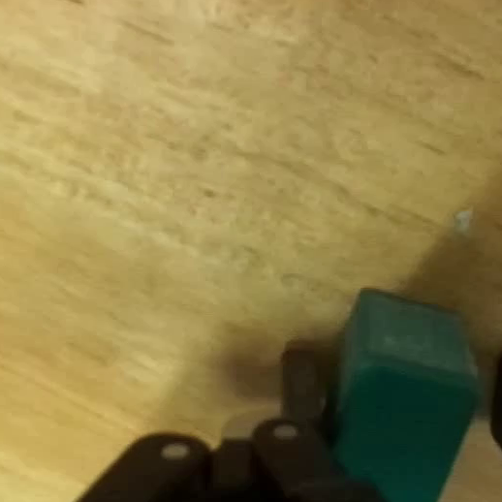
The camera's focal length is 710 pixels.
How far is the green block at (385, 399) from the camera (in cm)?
14.7
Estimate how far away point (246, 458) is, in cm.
12.5
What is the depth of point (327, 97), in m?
0.148
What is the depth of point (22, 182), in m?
0.165
